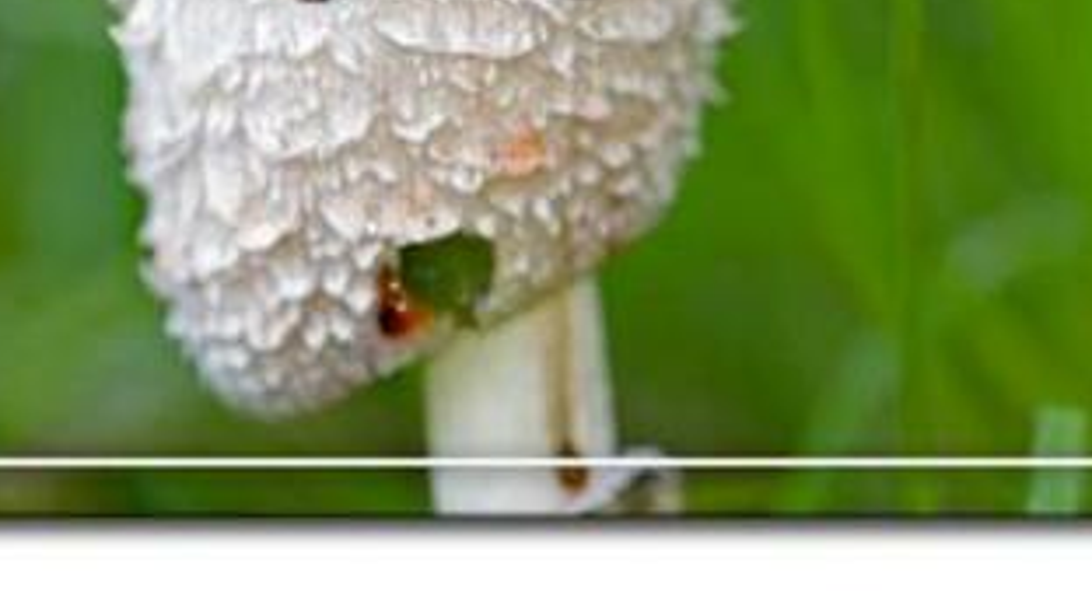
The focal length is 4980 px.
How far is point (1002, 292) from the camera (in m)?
0.407
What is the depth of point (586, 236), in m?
0.348
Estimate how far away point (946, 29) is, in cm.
43.7
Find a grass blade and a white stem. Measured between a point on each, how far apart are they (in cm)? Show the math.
Grass blade: pixel (911, 187), depth ≈ 36.6 cm
White stem: pixel (523, 410), depth ≈ 36.6 cm
Gap in the image plane ≈ 3.3 cm
Depth gap = 36.6 - 36.6 = 0.0 cm
Total distance = √(gap in the image plane² + depth gap²) = √(3.3² + 0.0²) = 3.3 cm
